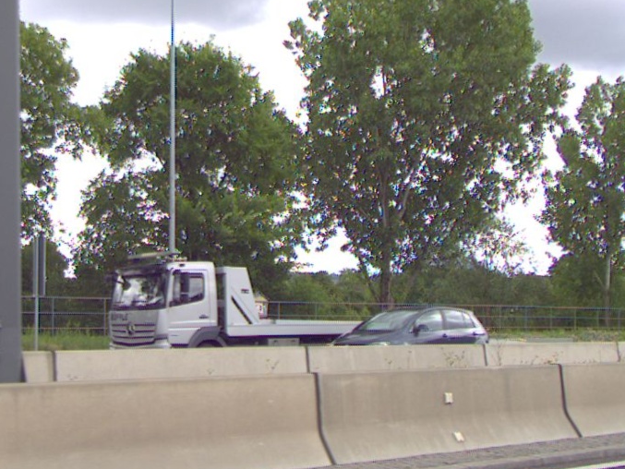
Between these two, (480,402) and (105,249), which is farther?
(105,249)

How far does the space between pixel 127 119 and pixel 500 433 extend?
96.8ft

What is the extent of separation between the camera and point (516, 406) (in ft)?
31.8

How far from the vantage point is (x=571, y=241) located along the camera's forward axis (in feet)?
200

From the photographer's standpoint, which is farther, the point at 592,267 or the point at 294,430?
the point at 592,267

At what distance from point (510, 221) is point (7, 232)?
5076 centimetres

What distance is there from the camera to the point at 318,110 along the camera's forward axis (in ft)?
153

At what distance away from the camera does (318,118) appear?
143 ft

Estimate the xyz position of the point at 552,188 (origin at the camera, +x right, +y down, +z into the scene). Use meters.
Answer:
(14.11, -2.54, 59.78)

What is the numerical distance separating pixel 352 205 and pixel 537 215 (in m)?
18.6

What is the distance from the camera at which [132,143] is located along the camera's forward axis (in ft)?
119

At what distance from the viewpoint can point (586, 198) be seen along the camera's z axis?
59101 mm

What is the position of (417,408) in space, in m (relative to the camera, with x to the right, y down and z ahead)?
(0.93, 1.55, 8.68)

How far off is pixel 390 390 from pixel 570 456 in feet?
5.85

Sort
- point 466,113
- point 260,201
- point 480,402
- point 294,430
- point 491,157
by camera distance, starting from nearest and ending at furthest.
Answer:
1. point 294,430
2. point 480,402
3. point 260,201
4. point 466,113
5. point 491,157

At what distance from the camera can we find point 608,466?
335 inches

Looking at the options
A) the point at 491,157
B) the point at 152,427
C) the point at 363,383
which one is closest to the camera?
the point at 152,427

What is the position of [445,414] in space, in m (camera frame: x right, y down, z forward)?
(1.20, 1.63, 8.89)

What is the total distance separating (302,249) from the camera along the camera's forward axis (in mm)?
46351

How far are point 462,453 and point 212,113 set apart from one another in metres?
27.3

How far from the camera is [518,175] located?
47.9m

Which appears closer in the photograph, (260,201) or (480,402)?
(480,402)

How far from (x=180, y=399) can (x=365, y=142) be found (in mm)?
38061
